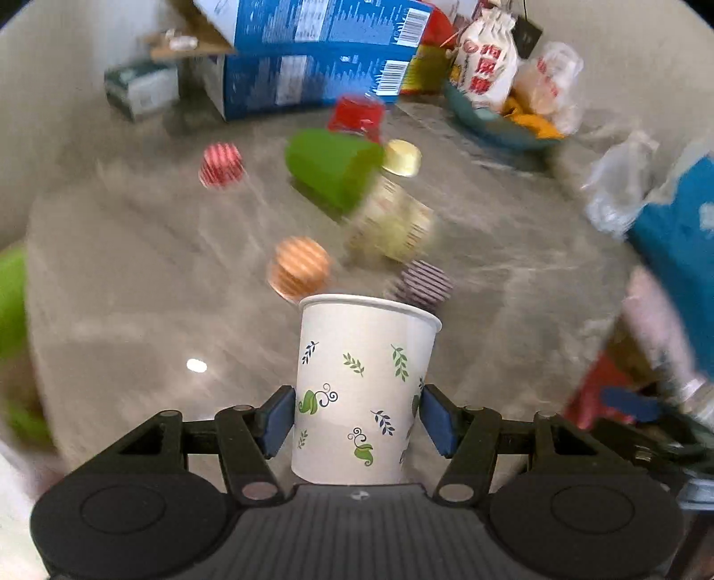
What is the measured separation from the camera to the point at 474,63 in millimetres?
395

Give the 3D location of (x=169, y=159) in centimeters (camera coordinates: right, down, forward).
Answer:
(-22.3, -18.8, 32.0)

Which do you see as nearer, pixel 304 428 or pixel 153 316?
pixel 304 428

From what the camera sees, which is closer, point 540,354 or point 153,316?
point 153,316

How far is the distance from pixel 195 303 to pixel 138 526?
226 mm

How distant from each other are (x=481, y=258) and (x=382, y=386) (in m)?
0.263

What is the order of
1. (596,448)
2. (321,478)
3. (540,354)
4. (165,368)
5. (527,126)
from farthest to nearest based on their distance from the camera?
(527,126) > (540,354) > (165,368) > (321,478) > (596,448)

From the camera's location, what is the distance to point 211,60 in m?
0.319

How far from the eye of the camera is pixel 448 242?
13.51 inches

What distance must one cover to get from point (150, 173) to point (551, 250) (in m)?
0.517

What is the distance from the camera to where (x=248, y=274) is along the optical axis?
26.8cm

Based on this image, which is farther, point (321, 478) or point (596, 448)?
point (321, 478)

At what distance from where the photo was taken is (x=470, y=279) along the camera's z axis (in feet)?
1.058

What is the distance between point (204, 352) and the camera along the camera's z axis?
226mm

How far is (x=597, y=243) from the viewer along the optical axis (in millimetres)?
447

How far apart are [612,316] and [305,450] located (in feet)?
1.453

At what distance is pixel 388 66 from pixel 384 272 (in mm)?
392

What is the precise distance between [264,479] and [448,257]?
1.004 feet

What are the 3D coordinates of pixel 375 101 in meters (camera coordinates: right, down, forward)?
(0.023, -0.261, 0.342)

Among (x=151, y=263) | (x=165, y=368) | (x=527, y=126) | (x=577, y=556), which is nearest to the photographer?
(x=577, y=556)

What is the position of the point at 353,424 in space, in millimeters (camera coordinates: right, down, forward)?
(-1, 43, 128)

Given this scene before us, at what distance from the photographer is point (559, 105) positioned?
0.413 meters

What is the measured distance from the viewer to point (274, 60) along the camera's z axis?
33.1 cm
